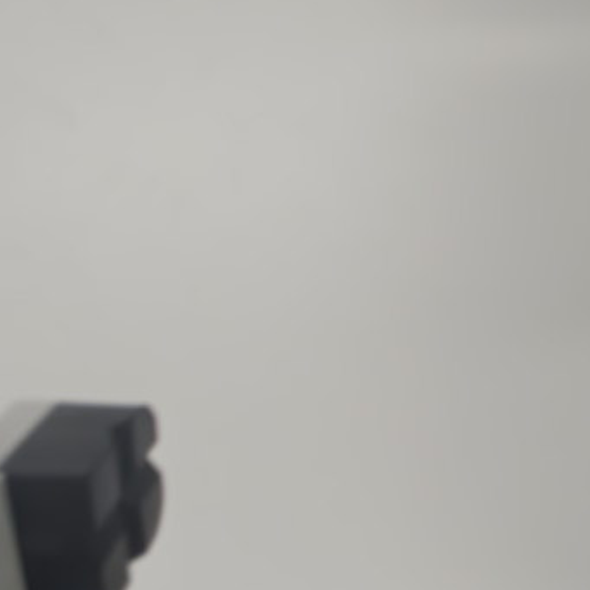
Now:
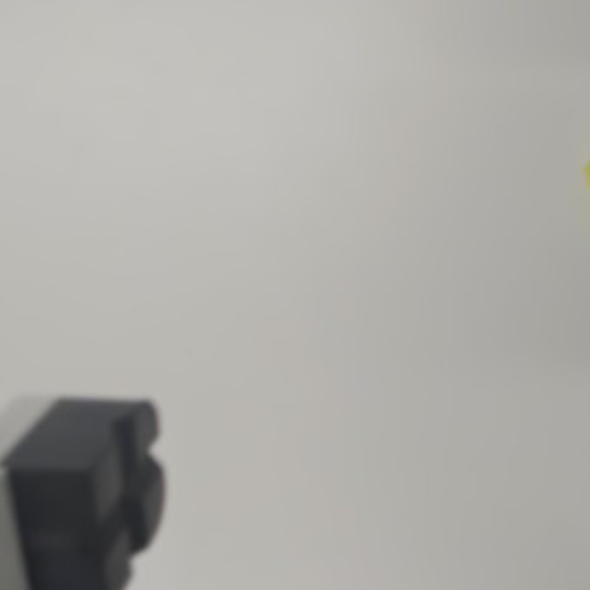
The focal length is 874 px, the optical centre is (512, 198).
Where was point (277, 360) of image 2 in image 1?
[369, 364]
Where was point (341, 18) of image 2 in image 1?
[390, 56]
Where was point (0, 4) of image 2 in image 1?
[97, 83]
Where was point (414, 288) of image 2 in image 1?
[481, 285]
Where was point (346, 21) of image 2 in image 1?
[395, 58]
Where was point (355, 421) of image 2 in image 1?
[443, 410]
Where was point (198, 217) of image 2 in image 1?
[286, 246]
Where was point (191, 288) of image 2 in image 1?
[286, 309]
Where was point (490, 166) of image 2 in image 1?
[535, 169]
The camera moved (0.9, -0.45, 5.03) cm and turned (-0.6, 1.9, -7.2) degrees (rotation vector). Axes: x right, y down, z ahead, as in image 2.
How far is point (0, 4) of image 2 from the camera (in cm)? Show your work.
In image 1: (97, 83)
Lens distortion: small
With the camera's turn undone = (97, 83) rotated by (0.6, -1.9, 7.2) degrees = (79, 18)
Disparity in x = 79 - 0 = 79 px
Pixels from centre = 79 - 512 = -433 px
Depth = (focal length * move right - pixels from centre * move ahead) / disparity = (874 * 0.9 - (-433) * 5.03) / 79 = (786.6 - (-2177.99)) / 79 = 2964.59 / 79 = 37.5 cm
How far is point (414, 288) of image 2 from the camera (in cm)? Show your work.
In image 1: (481, 285)
Lens distortion: small
With the camera's turn undone = (481, 285) rotated by (0.6, -1.9, 7.2) degrees = (442, 270)
Disparity in x = 442 - 414 = 28 px
Pixels from centre = 442 - 512 = -70 px
Depth = (focal length * move right - pixels from centre * move ahead) / disparity = (874 * 0.9 - (-70) * 5.03) / 28 = (786.6 - (-352.1)) / 28 = 1138.7 / 28 = 40.7 cm
